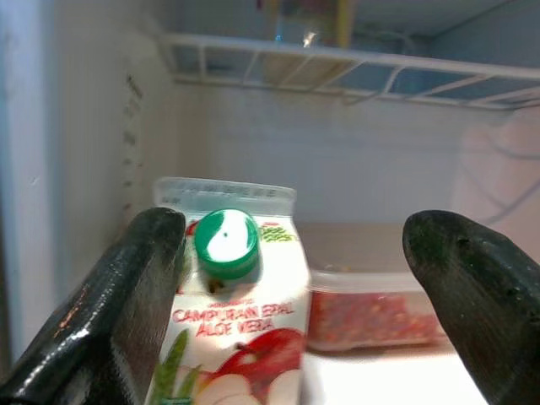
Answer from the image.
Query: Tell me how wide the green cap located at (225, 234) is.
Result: around 2.3cm
